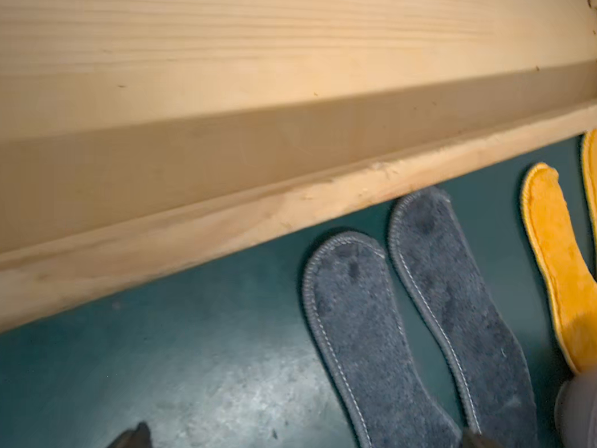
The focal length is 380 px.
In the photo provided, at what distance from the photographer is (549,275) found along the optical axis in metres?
0.326

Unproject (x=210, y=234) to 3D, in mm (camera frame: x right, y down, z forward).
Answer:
(-29, 3, 127)

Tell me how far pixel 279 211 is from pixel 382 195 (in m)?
0.051

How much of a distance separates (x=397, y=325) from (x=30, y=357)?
187 millimetres

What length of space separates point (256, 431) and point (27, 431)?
97 mm

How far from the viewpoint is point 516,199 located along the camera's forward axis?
1.016 feet

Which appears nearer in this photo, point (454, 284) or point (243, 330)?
point (243, 330)

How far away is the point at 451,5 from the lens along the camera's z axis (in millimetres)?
256

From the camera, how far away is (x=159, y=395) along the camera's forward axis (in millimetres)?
168

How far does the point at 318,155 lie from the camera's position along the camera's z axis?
0.668ft

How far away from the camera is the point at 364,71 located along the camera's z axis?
219 mm

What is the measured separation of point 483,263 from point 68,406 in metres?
0.272

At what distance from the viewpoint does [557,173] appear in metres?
0.331

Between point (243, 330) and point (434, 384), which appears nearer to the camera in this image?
point (243, 330)

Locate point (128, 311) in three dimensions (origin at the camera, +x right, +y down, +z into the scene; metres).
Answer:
(-0.071, 0.035, 0.161)

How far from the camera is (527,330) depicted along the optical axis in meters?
0.321

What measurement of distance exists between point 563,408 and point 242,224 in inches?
14.20

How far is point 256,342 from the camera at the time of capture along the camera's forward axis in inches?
7.55

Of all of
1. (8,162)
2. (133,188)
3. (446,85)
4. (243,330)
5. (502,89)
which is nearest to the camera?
(8,162)

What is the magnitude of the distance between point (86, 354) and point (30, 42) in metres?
0.110

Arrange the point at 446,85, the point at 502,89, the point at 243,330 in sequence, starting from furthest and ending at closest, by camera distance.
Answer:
the point at 502,89 → the point at 446,85 → the point at 243,330

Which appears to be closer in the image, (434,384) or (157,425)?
(157,425)

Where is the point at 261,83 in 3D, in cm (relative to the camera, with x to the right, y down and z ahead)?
(-1.8, -6.3, 18.7)
